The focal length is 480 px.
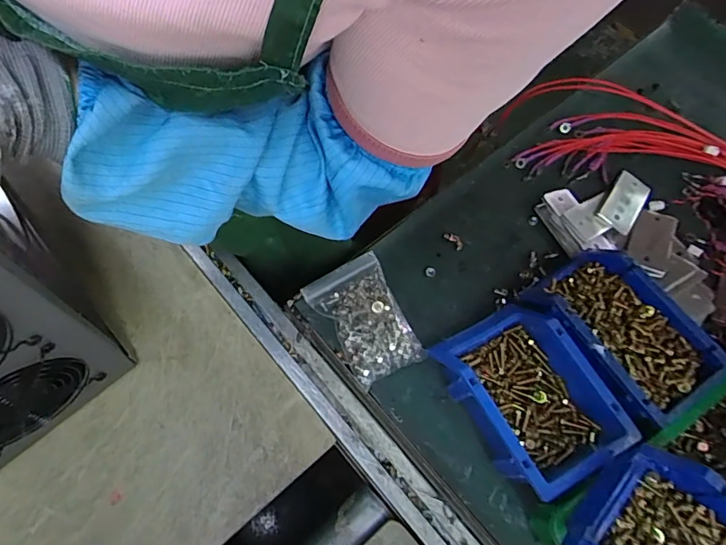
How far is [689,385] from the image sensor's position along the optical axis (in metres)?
0.445

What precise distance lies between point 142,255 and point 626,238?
559 millimetres

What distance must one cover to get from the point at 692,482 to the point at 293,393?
33.3cm

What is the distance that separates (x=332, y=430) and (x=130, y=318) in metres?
0.247

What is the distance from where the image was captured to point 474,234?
0.572m

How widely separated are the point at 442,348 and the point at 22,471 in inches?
16.51

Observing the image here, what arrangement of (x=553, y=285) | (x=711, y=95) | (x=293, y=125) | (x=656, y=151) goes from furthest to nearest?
(x=711, y=95)
(x=656, y=151)
(x=553, y=285)
(x=293, y=125)

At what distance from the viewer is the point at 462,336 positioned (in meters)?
0.485

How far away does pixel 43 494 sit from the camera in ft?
1.379

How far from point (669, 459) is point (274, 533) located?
830 millimetres

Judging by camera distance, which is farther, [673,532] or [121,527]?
[121,527]

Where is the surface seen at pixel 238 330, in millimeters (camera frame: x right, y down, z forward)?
(-136, 63, 510)

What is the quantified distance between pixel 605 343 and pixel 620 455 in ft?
0.337

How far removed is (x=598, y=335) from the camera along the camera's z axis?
47.4 cm

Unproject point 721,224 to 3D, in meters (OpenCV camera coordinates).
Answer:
(0.411, -0.056, 0.594)

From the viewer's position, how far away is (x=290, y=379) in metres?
0.498

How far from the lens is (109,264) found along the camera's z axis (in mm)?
522

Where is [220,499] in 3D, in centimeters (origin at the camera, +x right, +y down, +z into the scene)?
(-13.5, 21.4, 44.1)

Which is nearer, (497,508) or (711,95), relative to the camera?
(497,508)

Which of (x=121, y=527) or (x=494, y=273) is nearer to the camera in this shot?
(x=121, y=527)

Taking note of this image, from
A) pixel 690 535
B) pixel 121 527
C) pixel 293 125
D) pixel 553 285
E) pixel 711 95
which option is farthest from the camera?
pixel 711 95

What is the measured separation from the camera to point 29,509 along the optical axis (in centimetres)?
41.5

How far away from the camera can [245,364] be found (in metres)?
0.495
